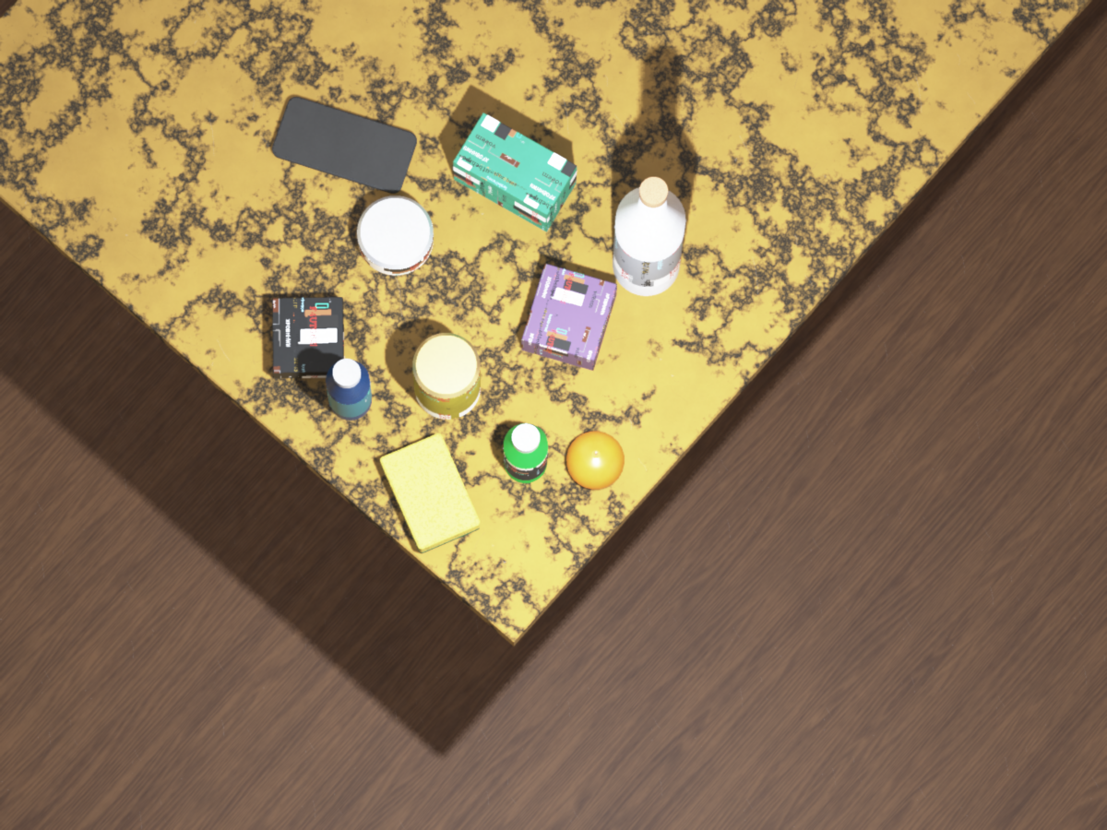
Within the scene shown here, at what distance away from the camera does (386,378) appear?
547.0cm

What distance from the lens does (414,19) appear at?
556.4 cm

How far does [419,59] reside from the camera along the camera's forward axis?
5554mm

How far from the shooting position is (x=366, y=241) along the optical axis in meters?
5.469

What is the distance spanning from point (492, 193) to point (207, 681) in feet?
2.896

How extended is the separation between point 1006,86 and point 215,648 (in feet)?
4.092

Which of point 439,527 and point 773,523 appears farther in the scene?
point 773,523

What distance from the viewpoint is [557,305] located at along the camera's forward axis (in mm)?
5438

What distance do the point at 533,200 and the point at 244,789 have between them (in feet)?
3.193

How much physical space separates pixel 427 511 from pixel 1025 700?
0.997 metres

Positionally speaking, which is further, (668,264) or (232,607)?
(232,607)

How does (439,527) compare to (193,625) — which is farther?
(193,625)

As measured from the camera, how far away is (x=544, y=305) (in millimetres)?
5438

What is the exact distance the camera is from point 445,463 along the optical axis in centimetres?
541.8

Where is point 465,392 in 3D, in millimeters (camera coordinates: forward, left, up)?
(5358, 96, 25)

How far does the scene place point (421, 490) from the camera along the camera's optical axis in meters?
5.411

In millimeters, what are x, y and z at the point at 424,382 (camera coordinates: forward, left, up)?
(5356, 140, 36)

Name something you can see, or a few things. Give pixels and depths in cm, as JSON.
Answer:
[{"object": "box", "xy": [569, 316], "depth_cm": 543.5}, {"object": "can", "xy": [446, 375], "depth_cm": 535.8}]
